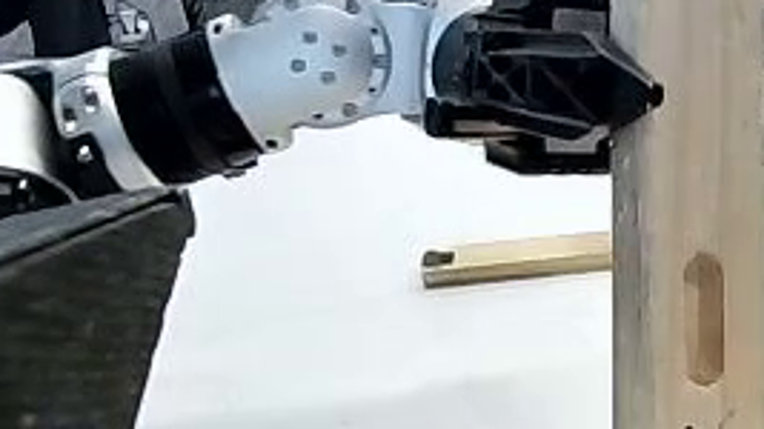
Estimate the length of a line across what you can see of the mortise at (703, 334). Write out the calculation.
True span ≈ 3.0 cm
Edges: (703, 255), (703, 384)
Span in the image = 384 - 255 = 129 px
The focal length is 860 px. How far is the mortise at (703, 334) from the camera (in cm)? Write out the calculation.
Depth = focal length × true span / span in the image = 860 × 3.0 / 129 = 20.0 cm
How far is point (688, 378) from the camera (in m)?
0.205
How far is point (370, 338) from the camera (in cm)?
46.2
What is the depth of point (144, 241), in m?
0.088
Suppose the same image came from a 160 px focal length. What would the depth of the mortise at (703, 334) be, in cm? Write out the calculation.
Depth = focal length × true span / span in the image = 160 × 3.0 / 129 = 3.7 cm
